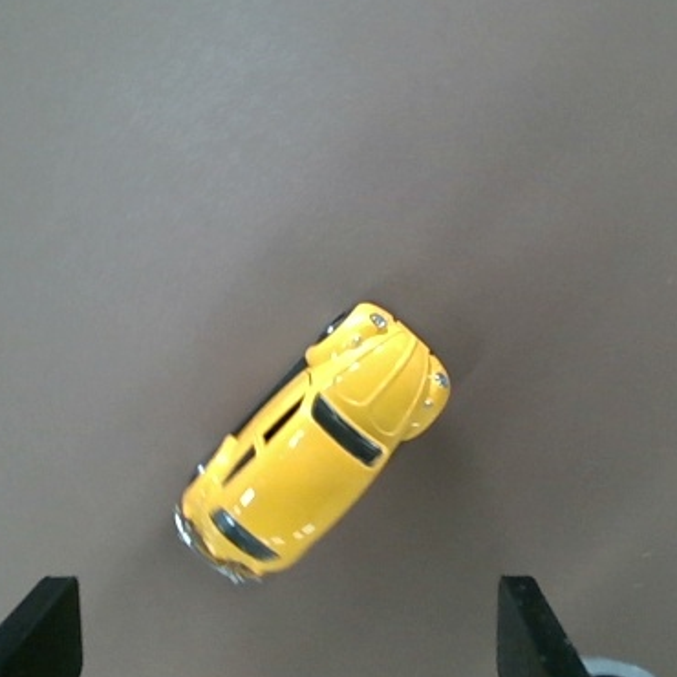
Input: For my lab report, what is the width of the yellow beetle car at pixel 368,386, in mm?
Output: 47 mm
